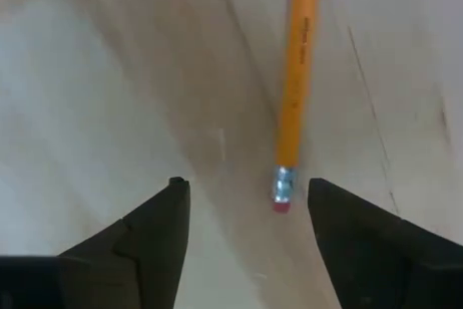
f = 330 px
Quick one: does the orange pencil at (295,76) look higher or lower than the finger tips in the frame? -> higher
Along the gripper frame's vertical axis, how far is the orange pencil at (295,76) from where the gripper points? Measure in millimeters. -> up by 36
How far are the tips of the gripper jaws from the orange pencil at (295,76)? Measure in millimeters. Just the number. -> 40
